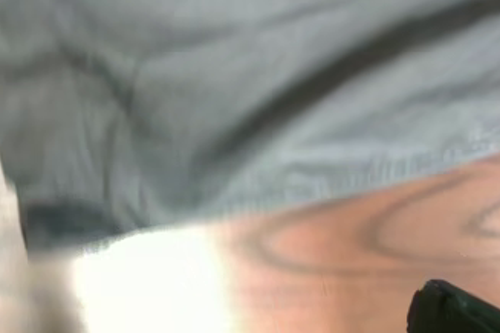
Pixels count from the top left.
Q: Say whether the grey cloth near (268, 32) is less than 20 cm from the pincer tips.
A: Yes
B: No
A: B
